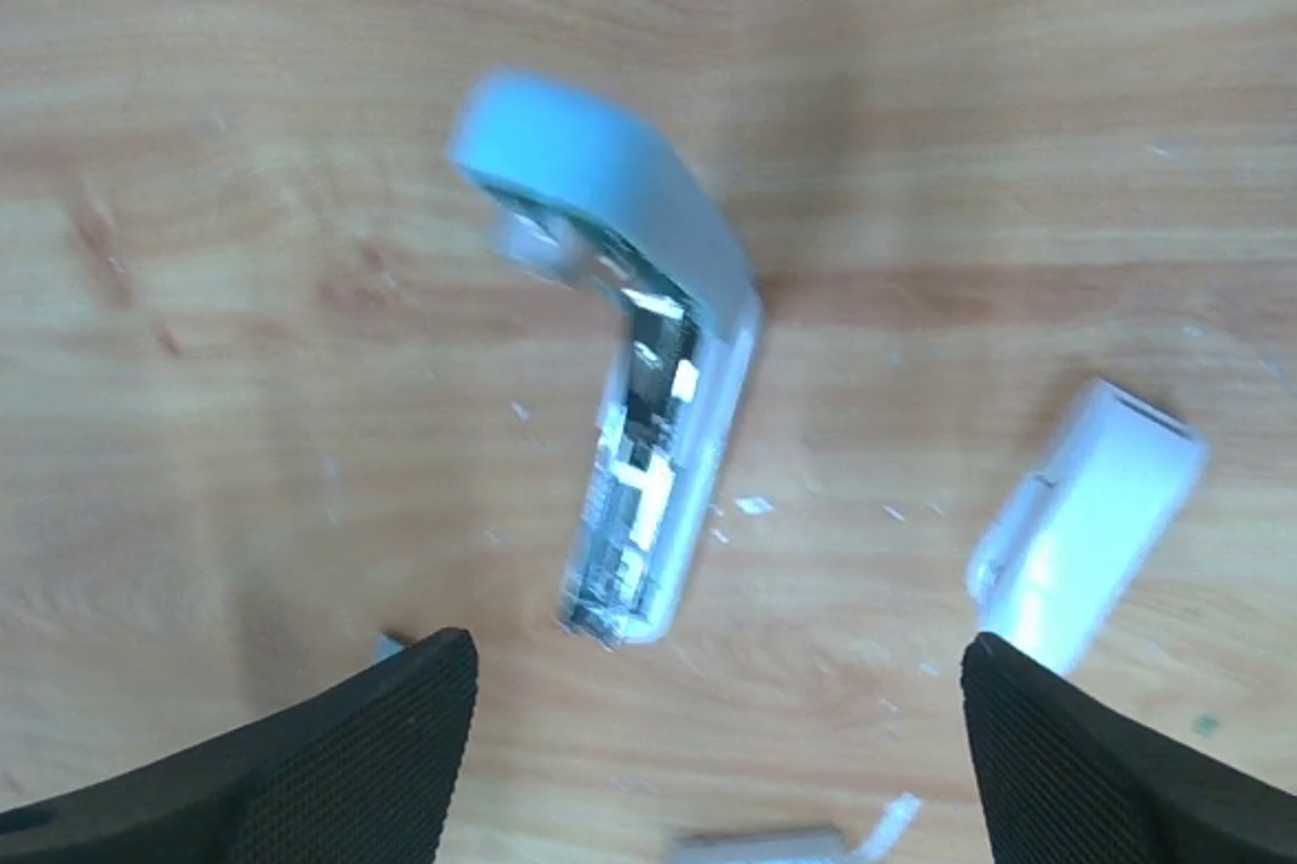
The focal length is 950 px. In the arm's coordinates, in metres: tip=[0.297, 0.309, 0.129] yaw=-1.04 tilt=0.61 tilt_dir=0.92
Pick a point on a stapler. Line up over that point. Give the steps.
Stapler: at (608, 222)
Spot straight below the gripper: (841, 477)
Error right in the picture ≈ -0.014 m
Error up in the picture ≈ 0.064 m
Picture right, in the arm's axes = (cos(yaw), sin(yaw)) = (cos(-1.04), sin(-1.04)) = (0.506, -0.862)
Picture up, in the arm's axes = (-sin(yaw), cos(yaw)) = (0.862, 0.506)
Move = error right × picture right + error up × picture up = -0.014 × (0.506, -0.862) + 0.064 × (0.862, 0.506) = (0.048, 0.044) m
Target = tip + move = (0.297, 0.309) + (0.048, 0.044) = (0.345, 0.353) m
Distance to move = √(0.048² + 0.044²) = 0.065 m
Lined up to begin with (within 0.02 m)? 0.065 ≥ 0.02, so no
